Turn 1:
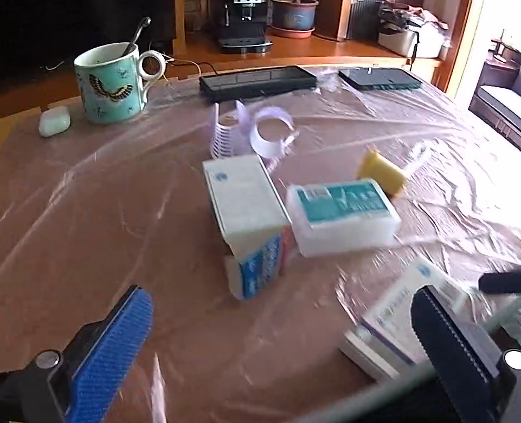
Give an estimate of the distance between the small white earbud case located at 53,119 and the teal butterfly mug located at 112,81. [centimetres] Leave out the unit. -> 9.9
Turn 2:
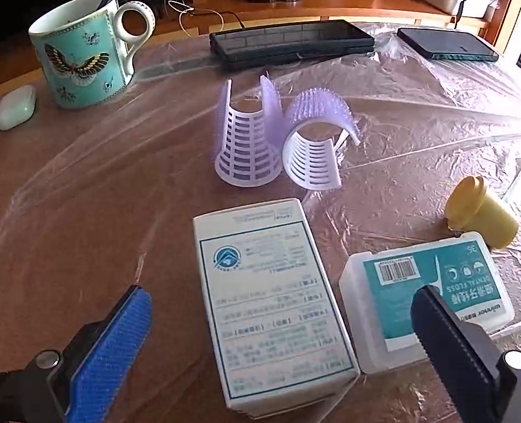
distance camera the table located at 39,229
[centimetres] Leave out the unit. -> 18.2
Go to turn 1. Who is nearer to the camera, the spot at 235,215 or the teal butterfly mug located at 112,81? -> spot at 235,215
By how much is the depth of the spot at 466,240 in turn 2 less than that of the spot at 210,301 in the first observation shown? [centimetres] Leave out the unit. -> 7.0
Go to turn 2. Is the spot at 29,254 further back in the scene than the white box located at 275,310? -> yes
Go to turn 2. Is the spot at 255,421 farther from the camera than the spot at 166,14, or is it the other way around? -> spot at 166,14
